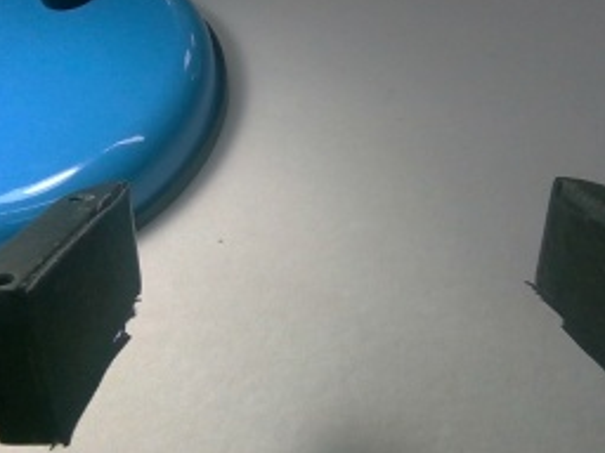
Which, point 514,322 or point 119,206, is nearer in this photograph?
point 119,206

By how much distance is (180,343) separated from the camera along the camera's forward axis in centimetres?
14.3

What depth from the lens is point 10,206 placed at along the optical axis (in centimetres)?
14.3

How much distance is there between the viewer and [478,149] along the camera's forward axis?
0.169m

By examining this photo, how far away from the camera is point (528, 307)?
14.2 centimetres

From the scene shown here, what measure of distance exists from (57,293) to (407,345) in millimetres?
95

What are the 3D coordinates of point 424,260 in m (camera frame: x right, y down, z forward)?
(0.035, 0.010, 0.150)

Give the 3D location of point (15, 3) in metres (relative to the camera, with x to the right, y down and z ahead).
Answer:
(-0.105, -0.082, 0.185)

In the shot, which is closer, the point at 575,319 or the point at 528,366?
the point at 575,319

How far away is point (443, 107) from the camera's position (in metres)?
0.180

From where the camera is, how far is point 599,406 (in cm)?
12.8

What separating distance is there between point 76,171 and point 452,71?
0.134 metres

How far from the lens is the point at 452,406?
130 mm

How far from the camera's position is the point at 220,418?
0.132 meters

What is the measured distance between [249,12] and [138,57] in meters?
0.063

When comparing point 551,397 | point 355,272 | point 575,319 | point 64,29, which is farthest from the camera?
point 64,29

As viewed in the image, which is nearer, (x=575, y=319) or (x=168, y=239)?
(x=575, y=319)

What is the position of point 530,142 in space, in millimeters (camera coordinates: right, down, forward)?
(76, -28, 170)

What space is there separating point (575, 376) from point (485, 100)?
9.6 cm

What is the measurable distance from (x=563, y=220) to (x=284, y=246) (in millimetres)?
85

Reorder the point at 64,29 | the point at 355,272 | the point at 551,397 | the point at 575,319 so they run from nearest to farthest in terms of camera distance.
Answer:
the point at 575,319 < the point at 551,397 < the point at 355,272 < the point at 64,29

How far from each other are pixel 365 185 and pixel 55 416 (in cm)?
11.6

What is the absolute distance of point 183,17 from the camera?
0.586 feet
